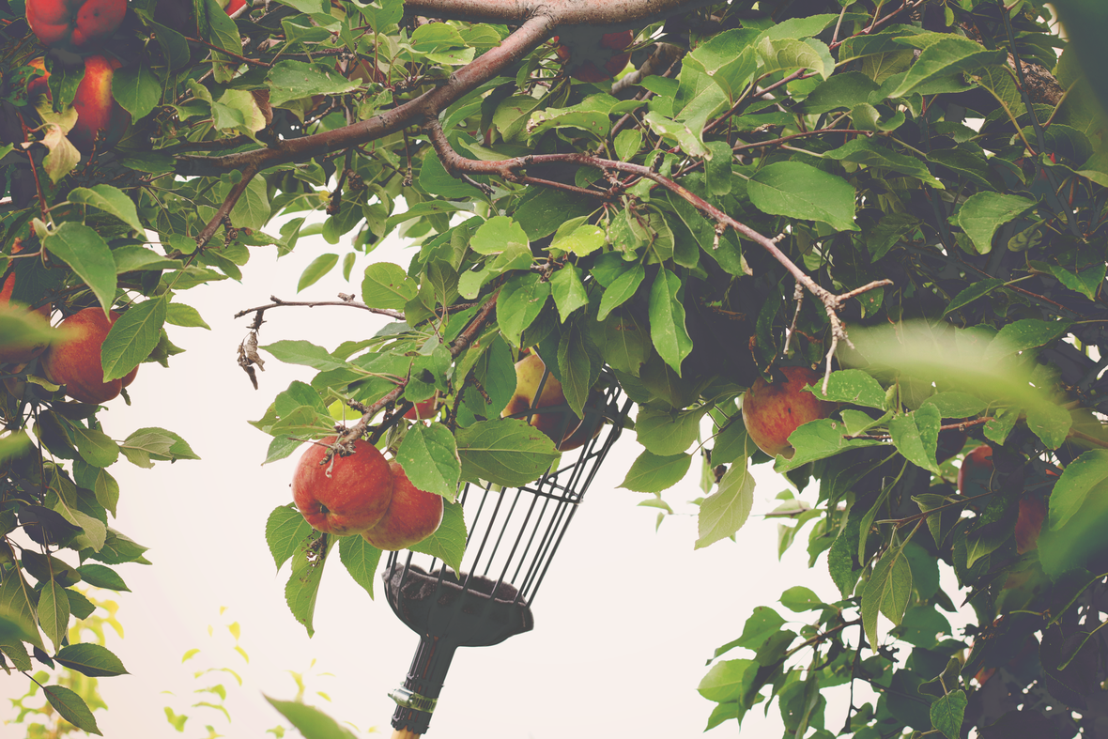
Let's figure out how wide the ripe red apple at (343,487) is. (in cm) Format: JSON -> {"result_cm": 7.3}
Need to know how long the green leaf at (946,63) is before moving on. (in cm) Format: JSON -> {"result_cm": 8.1}
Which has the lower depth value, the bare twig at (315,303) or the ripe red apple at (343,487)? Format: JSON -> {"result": "ripe red apple"}
